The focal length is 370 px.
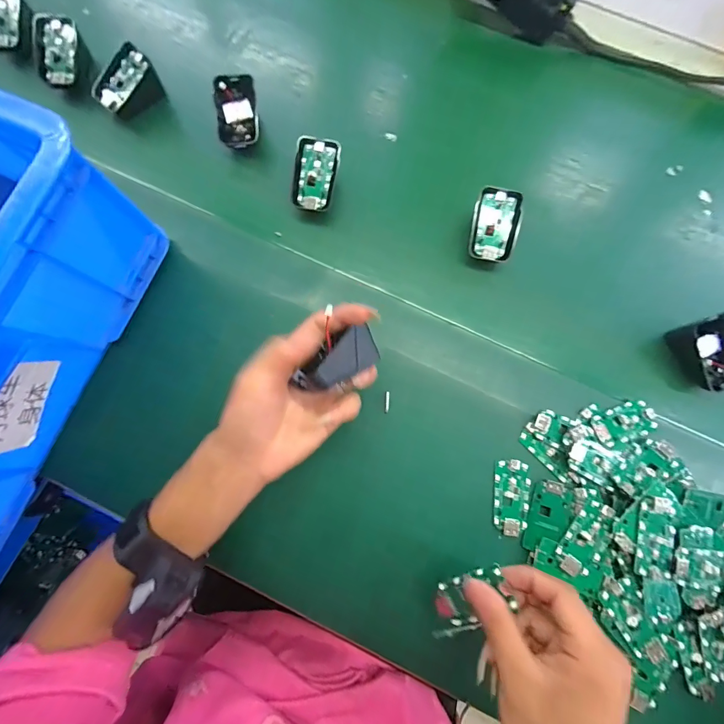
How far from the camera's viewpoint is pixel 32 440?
0.317m

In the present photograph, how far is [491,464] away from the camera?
33.8 cm

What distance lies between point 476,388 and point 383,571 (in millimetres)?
188

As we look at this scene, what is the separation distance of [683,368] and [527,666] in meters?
0.306

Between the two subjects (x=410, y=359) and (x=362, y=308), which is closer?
(x=362, y=308)

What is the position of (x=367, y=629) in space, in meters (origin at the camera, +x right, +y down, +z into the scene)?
(0.004, 0.229, 0.313)

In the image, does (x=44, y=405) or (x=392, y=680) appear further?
(x=392, y=680)

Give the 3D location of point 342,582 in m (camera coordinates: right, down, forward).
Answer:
(-0.018, 0.198, 0.329)

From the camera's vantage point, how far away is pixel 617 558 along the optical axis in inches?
12.20

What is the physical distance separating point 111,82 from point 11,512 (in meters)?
0.443

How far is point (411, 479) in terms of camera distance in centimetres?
35.3

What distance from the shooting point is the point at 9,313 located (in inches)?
9.68

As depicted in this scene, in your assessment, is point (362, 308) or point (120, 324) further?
point (120, 324)

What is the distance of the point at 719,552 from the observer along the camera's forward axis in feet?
0.999

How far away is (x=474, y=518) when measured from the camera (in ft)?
1.088

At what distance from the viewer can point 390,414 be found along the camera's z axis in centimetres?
36.3

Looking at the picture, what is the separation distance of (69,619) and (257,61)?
57.2 cm

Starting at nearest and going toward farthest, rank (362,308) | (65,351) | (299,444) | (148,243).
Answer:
1. (362,308)
2. (299,444)
3. (65,351)
4. (148,243)

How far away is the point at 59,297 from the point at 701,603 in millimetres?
569

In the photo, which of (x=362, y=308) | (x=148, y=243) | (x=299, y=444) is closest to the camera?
(x=362, y=308)

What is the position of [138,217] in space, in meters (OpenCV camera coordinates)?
(-0.200, -0.130, 0.329)

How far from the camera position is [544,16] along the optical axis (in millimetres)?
421
